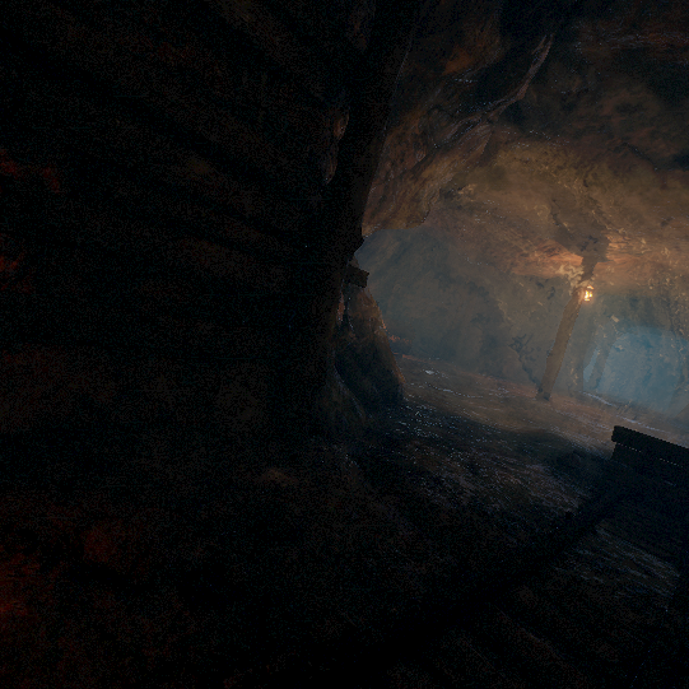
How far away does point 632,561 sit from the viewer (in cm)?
314

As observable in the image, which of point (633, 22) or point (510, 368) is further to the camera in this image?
point (510, 368)

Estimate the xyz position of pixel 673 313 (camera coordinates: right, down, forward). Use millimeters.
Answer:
(15539, -1416, 20058)

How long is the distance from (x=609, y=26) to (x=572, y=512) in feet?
16.3

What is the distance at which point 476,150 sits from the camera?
25.0 feet

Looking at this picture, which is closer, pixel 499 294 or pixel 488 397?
pixel 488 397

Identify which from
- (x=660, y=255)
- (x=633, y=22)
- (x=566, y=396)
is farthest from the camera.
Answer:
(x=566, y=396)

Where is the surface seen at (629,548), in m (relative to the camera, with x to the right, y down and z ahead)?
(2.35, 1.69, 3.44)

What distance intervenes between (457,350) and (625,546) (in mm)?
15825

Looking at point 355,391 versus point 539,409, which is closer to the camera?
point 355,391

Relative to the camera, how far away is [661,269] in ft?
47.6

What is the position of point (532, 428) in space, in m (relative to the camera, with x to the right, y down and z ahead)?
(3.43, 1.54, 7.55)

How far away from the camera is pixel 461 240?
1409cm

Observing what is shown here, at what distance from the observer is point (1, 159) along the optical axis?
2.24 m

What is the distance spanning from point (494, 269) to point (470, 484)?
1525cm

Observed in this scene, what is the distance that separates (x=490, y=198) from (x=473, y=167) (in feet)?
3.49

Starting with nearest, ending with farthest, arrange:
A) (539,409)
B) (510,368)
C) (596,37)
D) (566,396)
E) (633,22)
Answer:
(633,22) → (596,37) → (539,409) → (566,396) → (510,368)

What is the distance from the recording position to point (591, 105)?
5.98 m

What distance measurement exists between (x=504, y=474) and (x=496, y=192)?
283 inches

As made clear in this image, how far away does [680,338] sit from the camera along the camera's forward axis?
25.4 meters

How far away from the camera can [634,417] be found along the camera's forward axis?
51.0 feet

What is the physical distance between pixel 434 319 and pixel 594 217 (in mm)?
10155

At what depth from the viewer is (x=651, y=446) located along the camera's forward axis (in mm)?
4708
